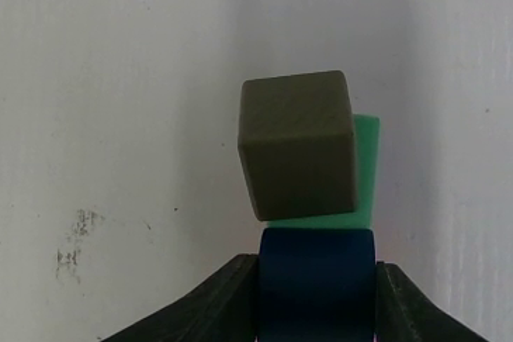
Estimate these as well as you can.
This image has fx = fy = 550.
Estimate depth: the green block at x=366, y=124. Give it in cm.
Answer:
17.1 cm
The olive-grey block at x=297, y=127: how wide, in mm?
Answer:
28 mm
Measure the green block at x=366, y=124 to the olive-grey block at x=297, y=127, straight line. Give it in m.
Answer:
0.038 m
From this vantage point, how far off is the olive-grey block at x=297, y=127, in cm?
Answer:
13.9 cm
